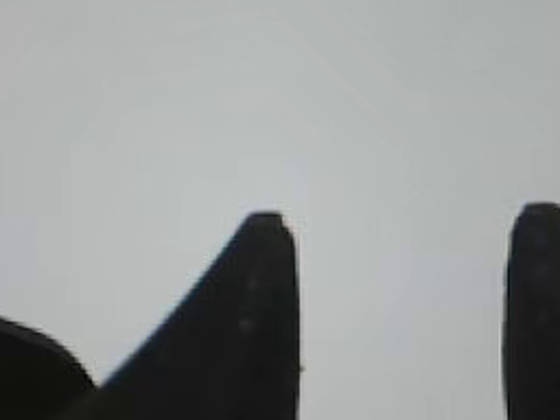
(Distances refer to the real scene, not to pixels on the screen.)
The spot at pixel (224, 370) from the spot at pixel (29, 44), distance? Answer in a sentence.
A string stretched from the spot at pixel (224, 370) to the spot at pixel (29, 44) would measure 0.342 metres.

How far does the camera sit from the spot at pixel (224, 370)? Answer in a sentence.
In camera coordinates, the spot at pixel (224, 370) has a depth of 0.088 metres.

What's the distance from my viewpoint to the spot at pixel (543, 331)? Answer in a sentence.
The distance between the camera and the spot at pixel (543, 331) comes out to 0.098 metres.

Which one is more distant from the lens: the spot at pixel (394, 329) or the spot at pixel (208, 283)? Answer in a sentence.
Between the spot at pixel (394, 329) and the spot at pixel (208, 283), the object deeper in the scene is the spot at pixel (394, 329).

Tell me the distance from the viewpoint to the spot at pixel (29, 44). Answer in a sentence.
Along the camera's viewing axis, the spot at pixel (29, 44) is 0.410 metres out.

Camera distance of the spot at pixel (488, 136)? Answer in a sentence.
In camera coordinates, the spot at pixel (488, 136) has a depth of 0.373 metres.

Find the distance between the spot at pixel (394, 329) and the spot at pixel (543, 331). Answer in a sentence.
The real-world distance between the spot at pixel (394, 329) and the spot at pixel (543, 331) is approximately 0.249 metres.

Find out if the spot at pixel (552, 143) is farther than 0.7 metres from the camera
no

